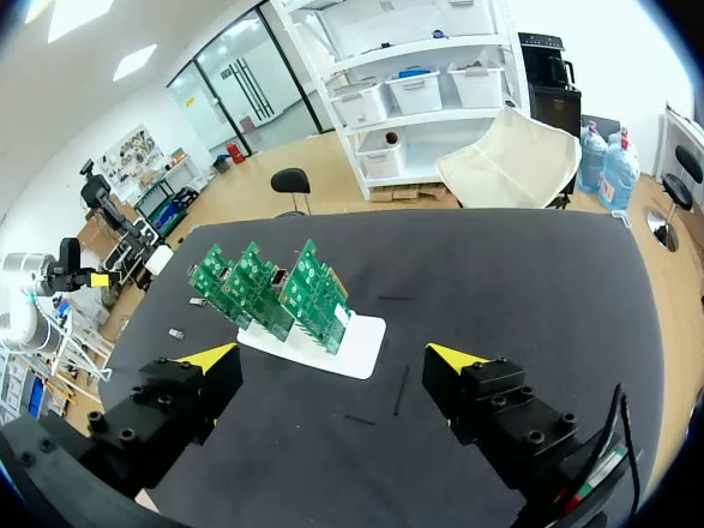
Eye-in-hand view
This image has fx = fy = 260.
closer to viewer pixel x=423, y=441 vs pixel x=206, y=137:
pixel x=423, y=441
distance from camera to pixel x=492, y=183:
984mm
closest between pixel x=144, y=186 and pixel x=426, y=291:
pixel x=426, y=291
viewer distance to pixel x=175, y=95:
2960mm
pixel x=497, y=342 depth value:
237mm
